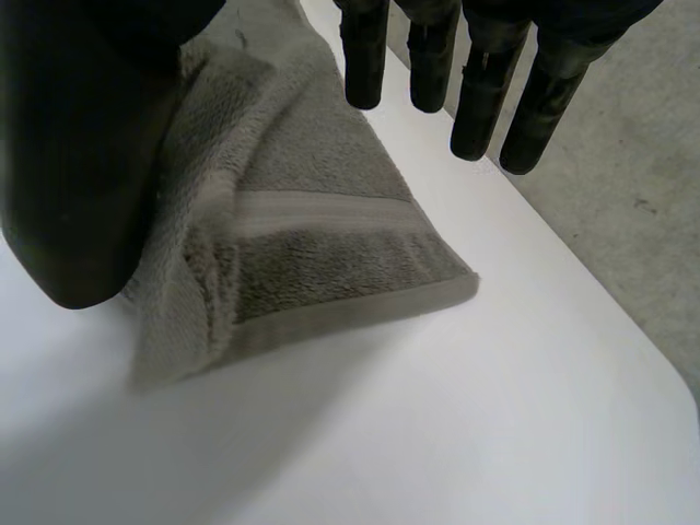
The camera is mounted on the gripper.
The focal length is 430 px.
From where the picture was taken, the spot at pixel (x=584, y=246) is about 61.3 cm away.
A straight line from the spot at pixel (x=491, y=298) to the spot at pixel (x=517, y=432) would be 12.4 cm long.
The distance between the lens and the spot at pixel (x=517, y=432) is 29.0 cm.
